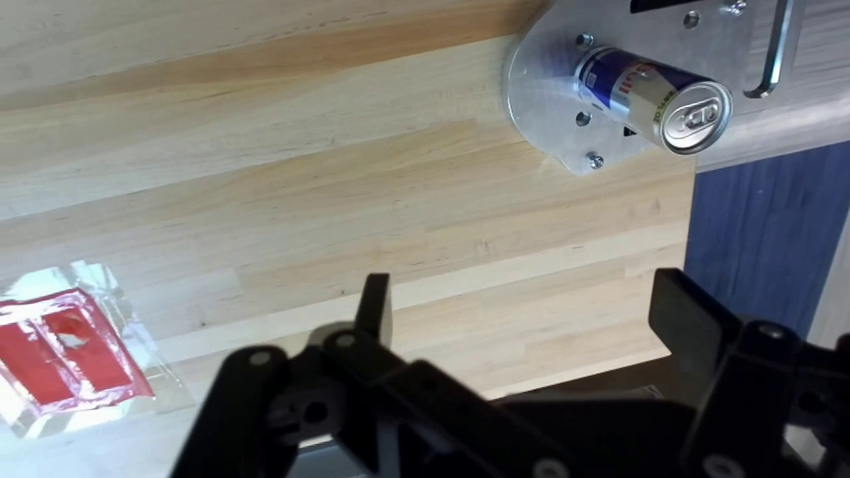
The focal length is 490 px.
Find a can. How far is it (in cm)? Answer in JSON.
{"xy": [671, 103], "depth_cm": 32.9}
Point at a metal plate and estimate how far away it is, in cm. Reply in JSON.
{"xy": [706, 48], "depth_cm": 44.9}
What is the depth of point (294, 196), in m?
0.466
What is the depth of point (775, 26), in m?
0.455
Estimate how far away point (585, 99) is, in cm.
43.7
